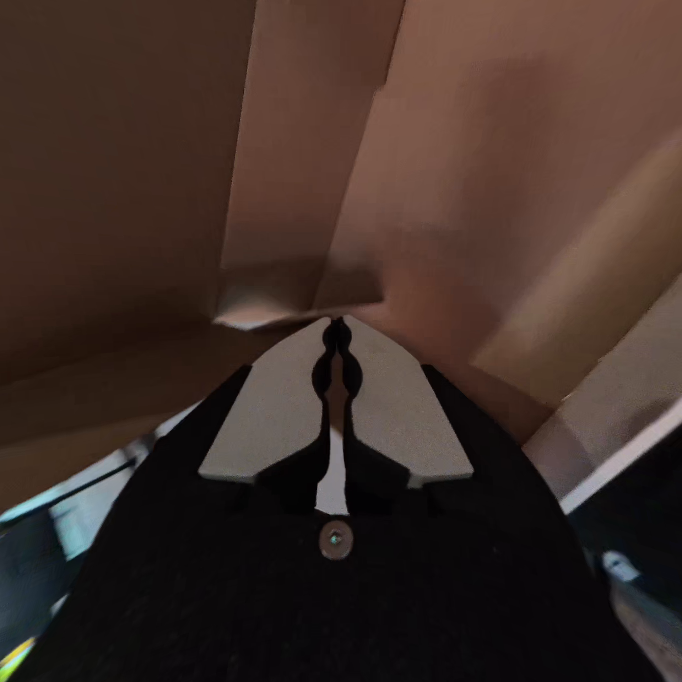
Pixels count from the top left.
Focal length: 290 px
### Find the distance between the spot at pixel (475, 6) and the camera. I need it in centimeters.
Depth: 17.8 centimeters.

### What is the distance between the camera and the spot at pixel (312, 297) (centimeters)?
The camera is 31.1 centimeters from the spot at pixel (312, 297).

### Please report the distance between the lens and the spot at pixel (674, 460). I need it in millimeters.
Close to 166 millimeters.

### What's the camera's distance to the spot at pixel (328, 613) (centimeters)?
Maybe 4.1 centimeters.

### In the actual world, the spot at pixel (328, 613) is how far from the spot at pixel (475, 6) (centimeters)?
About 29.6 centimeters, straight-line.

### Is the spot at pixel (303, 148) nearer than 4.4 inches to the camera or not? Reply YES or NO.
NO

